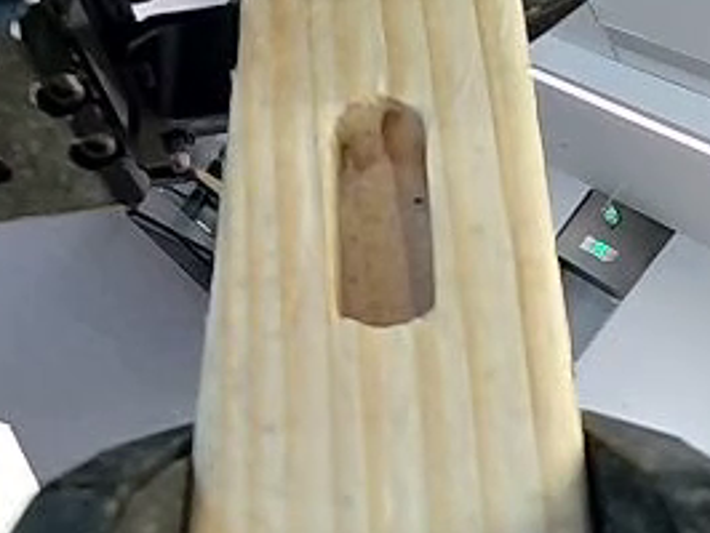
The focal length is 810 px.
| measured depth of the point at (108, 521) | 68 mm. |
| depth at the point at (567, 425) | 84 mm. |
| farther object (the point at (156, 489) | the point at (41, 110)) | The point at (41, 110). |
| 3D distance between the point at (156, 489) and the point at (567, 425) | 42 mm. |
| real distance the point at (41, 110) to the point at (108, 521) | 87 mm. |
| the point at (348, 235) observed depth | 105 mm. |
| depth to the point at (439, 67) | 111 mm. |
